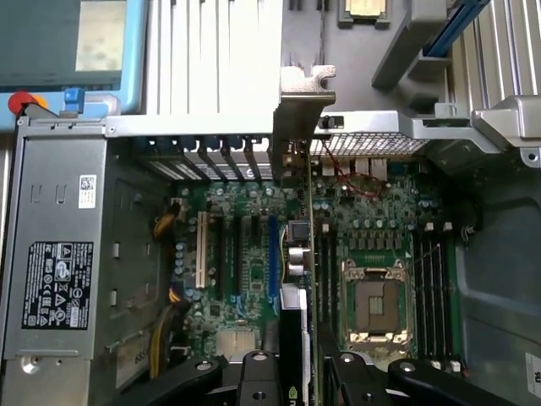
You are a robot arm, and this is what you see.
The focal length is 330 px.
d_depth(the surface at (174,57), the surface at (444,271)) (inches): 3
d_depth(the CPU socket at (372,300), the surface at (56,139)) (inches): 5
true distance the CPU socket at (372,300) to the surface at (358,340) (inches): 2
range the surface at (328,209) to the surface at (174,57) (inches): 11
